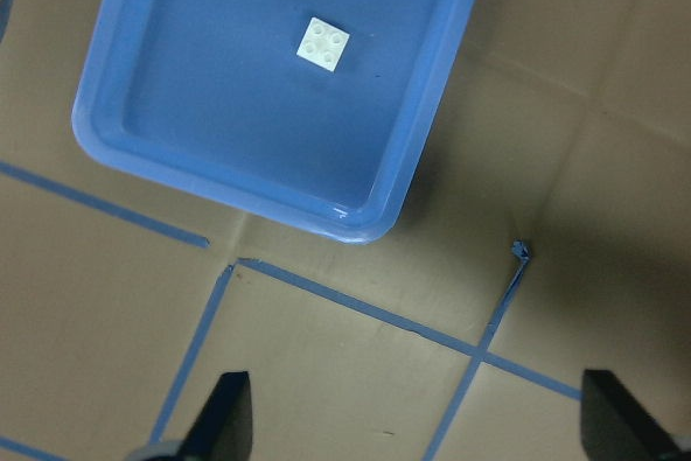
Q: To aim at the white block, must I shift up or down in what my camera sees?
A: up
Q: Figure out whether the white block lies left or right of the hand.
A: left
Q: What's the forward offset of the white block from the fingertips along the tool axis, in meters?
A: 0.285
